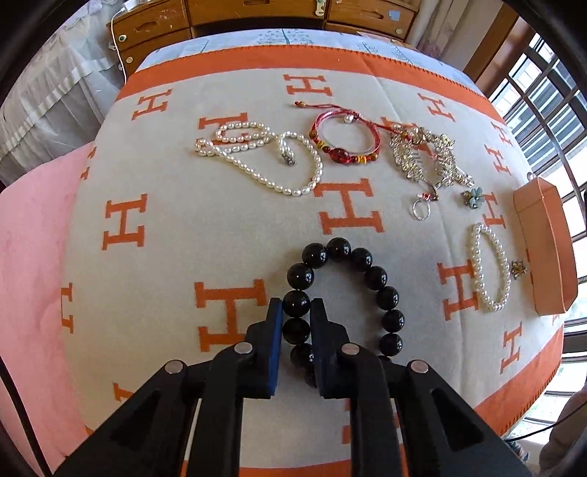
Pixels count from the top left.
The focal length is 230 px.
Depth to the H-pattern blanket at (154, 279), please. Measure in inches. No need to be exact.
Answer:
~5 inches.
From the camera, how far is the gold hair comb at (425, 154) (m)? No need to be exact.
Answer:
~0.18 metres.
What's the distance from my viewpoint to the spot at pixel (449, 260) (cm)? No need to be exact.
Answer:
~15 centimetres.
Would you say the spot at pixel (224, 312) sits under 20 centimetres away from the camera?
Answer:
Yes.
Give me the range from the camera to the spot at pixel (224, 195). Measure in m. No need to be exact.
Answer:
~0.15 metres.
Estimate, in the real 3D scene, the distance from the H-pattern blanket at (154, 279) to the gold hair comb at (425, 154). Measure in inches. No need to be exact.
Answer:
~10 inches.
